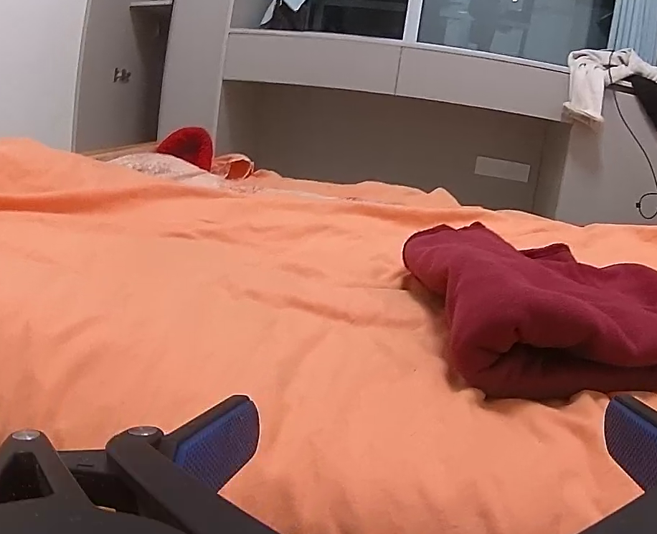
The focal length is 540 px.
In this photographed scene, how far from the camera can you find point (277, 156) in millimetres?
2569

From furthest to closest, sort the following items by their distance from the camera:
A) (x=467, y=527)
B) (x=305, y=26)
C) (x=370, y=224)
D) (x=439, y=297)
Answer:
(x=305, y=26) > (x=370, y=224) > (x=439, y=297) > (x=467, y=527)

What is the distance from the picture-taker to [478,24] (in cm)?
246.5

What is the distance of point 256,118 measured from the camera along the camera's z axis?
2.409 metres

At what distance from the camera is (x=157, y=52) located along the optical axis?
2313mm

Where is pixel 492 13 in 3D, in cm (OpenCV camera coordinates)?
(78.5, -130.4, 244.0)

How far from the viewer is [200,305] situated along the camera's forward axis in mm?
357

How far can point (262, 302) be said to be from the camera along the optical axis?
39.9cm

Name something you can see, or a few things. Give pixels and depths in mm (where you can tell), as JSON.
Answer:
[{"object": "dark red garment", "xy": [561, 320], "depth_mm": 286}, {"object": "orange bedcover", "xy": [138, 293]}]

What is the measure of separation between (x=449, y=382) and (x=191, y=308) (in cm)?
17.2

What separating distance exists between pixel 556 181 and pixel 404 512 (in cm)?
197.1

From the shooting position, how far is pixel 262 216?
0.663m

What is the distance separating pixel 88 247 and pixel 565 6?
2.708m

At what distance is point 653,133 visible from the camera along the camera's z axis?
5.553 feet

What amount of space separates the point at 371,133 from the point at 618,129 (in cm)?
113.2

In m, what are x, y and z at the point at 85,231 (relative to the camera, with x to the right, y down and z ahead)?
(-0.256, -0.037, 0.523)

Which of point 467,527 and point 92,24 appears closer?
point 467,527

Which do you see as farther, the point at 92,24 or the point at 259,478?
the point at 92,24
